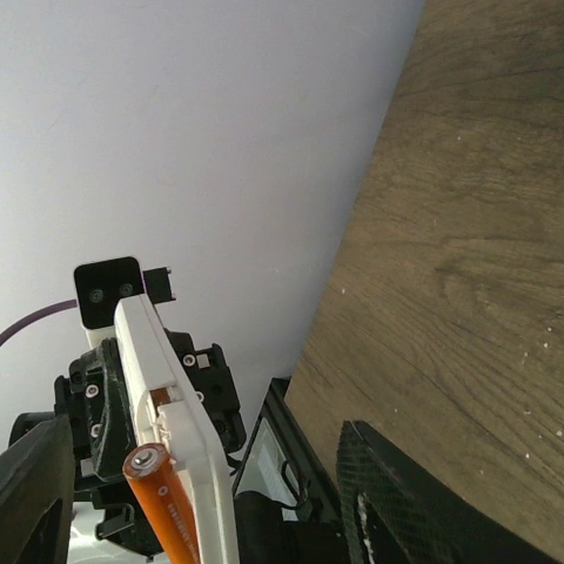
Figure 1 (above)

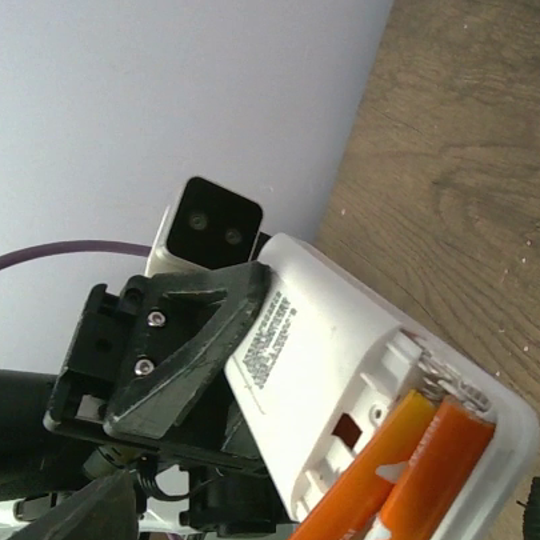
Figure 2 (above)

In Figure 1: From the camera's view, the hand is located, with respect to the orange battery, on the right.
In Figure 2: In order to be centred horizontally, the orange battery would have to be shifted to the left.
